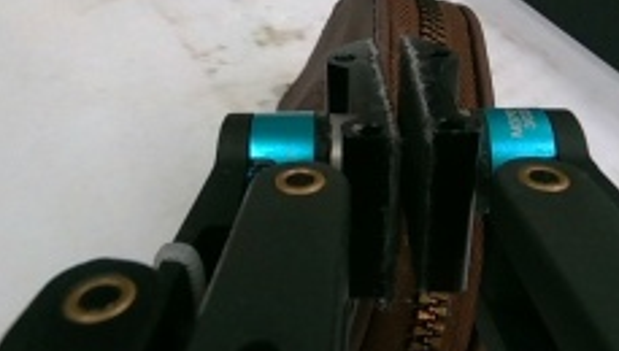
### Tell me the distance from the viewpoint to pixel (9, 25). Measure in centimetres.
25.3 centimeters

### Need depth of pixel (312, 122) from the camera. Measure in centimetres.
8.7 centimeters

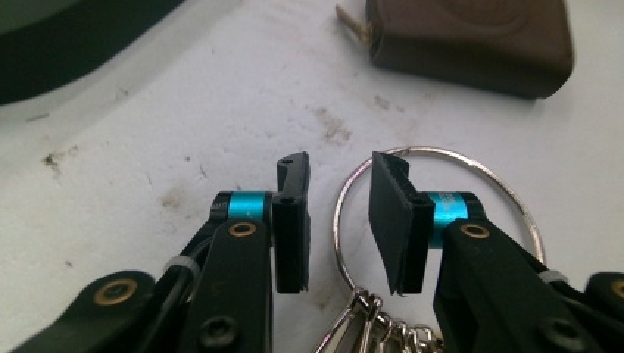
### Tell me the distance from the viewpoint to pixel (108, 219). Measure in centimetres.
11.8 centimeters

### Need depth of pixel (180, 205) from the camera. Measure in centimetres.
12.5 centimeters

